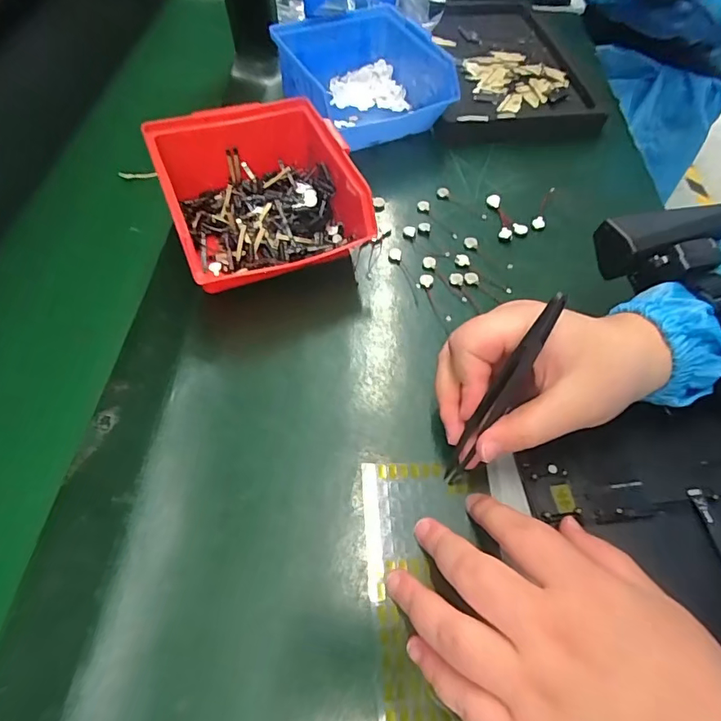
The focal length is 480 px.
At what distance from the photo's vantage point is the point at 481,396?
24.4 cm

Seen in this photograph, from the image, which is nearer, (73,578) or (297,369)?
(73,578)

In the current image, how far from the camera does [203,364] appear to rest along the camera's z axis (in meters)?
0.304

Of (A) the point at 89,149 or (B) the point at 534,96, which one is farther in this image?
(A) the point at 89,149

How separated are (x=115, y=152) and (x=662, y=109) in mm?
831

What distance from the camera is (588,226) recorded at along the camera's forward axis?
1.215ft

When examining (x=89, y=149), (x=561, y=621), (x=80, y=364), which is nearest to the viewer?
(x=561, y=621)

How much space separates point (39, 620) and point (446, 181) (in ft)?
1.280

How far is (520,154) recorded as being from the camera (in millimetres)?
422

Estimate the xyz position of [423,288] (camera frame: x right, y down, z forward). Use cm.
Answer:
(4.4, -5.0, 34.0)

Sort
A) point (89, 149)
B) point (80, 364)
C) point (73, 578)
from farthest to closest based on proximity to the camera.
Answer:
point (80, 364)
point (89, 149)
point (73, 578)

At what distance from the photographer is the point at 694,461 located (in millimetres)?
270

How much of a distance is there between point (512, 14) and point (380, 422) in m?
0.542

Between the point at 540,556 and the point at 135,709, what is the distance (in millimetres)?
184

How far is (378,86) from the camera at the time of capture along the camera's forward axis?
0.467m

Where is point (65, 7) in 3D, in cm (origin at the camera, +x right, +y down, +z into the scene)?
(-38.9, -46.6, 63.7)

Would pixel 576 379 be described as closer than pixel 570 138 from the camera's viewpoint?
Yes

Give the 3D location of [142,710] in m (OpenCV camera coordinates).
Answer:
(-0.093, 0.150, 0.206)

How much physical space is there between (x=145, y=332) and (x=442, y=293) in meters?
0.200

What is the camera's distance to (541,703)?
17.5 centimetres

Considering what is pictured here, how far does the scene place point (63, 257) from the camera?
0.867 metres

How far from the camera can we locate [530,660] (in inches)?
7.12

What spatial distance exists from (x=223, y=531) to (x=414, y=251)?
232 millimetres
